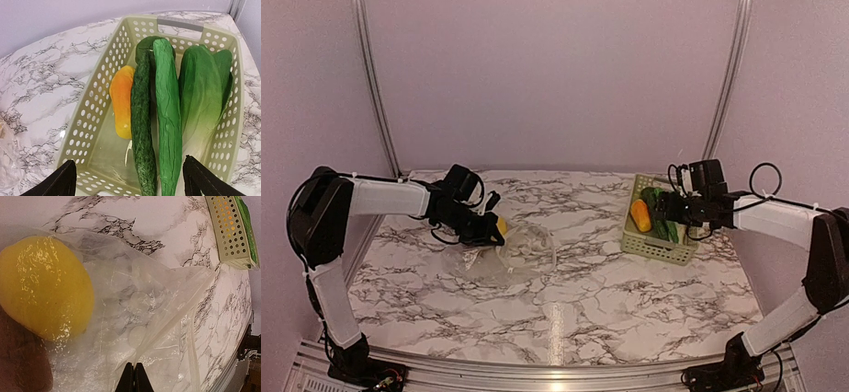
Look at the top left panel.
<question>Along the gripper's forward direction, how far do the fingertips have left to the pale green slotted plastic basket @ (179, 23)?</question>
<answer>6.8in</answer>
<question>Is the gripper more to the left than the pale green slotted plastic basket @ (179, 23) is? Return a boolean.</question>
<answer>true</answer>
